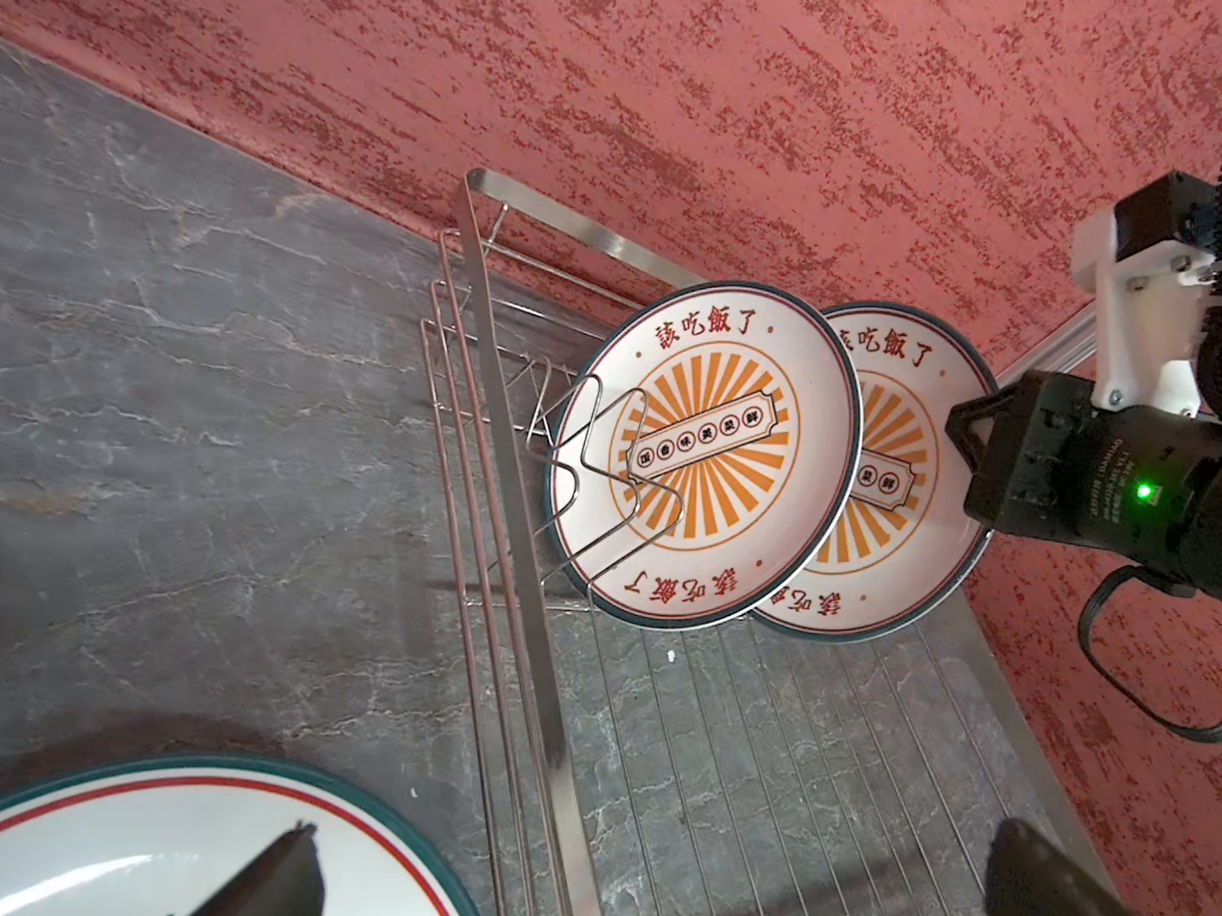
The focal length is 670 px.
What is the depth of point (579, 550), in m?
0.365
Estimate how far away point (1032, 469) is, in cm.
28.2
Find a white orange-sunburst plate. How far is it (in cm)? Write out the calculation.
Location: (897, 554)
Opposite edges: (856, 639), (932, 317)
Apparent span = sqrt((932 - 856)^2 + (639 - 317)^2) = 331 px
Real span: about 18.0 cm
Distance = focal length * real span / apparent span = 670 * 18.0 / 331 = 36.4 cm
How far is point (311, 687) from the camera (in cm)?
26.7
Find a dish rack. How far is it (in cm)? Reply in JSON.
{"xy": [745, 808], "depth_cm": 37.2}
